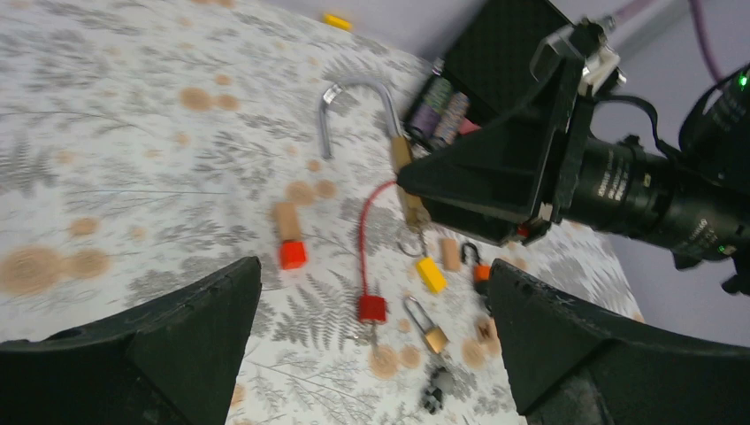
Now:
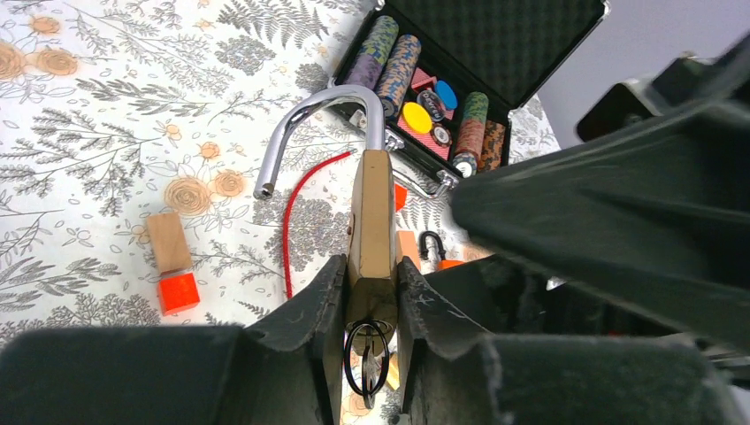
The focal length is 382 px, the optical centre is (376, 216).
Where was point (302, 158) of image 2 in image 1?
[375, 177]
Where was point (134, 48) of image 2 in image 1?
[271, 95]
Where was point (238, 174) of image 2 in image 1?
[331, 184]
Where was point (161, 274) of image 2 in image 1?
[282, 242]
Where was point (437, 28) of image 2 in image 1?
[483, 88]
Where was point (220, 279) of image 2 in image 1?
[317, 252]
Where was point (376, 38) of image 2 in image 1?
[434, 94]
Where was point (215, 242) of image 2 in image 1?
[315, 227]
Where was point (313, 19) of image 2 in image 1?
[387, 80]
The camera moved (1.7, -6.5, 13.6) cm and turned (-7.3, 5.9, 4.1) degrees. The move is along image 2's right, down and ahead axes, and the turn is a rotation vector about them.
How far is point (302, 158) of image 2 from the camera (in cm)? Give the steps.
Match in image 1: (375, 177)
Lens distortion: small
Corrected for the turn = (375, 177) rotated by (7.3, -5.9, -4.1) degrees = (330, 128)
Disparity in y = 128 - 158 = -30 px
Pixels from centre = 128 - 216 = -88 px
Depth = (focal length × move down - pixels from centre × move ahead) / disparity = (382 × (-6.5) - (-88) × 13.6) / (-30) = (-2483 - (-1196.8)) / (-30) = -1286.2 / (-30) = 42.9 cm
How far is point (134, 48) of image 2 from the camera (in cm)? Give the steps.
Match in image 1: (271, 95)
Lens distortion: small
Corrected for the turn = (271, 95) rotated by (7.3, -5.9, -4.1) degrees = (210, 43)
Disparity in x = 210 - 134 = 76 px
Pixels from centre = 210 - 376 = -166 px
Depth = (focal length × move right - pixels from centre × move ahead) / disparity = (382 × 1.7 - (-166) × 13.6) / 76 = (649.4 - (-2257.6)) / 76 = 2907 / 76 = 38.2 cm
